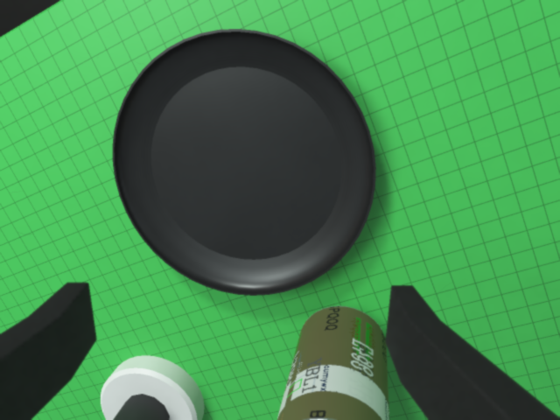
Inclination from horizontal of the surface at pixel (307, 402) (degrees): 90 degrees
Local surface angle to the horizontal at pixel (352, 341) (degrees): 90 degrees
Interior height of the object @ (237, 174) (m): 0.014 m
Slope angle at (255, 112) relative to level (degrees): 0 degrees
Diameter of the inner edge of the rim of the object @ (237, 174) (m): 0.180 m
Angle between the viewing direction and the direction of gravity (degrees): 22 degrees
